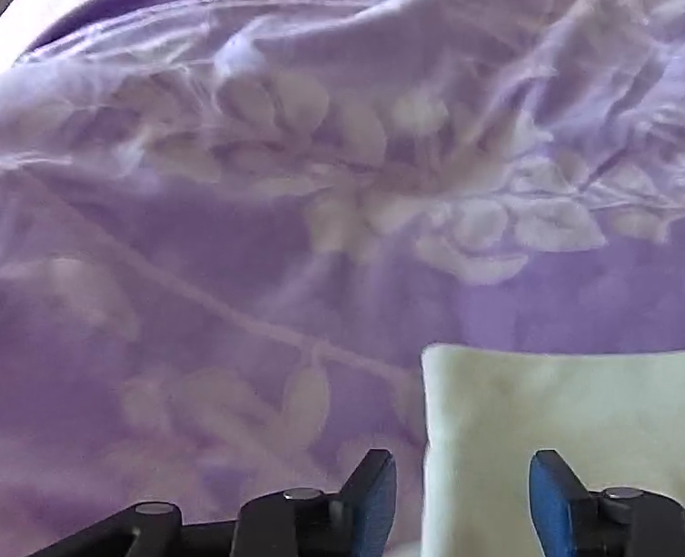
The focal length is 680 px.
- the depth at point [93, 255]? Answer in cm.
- ~26.1 cm
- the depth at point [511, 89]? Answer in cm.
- ~35.9 cm
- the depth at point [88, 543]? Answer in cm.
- ~8.6 cm
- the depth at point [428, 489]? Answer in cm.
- ~20.6 cm
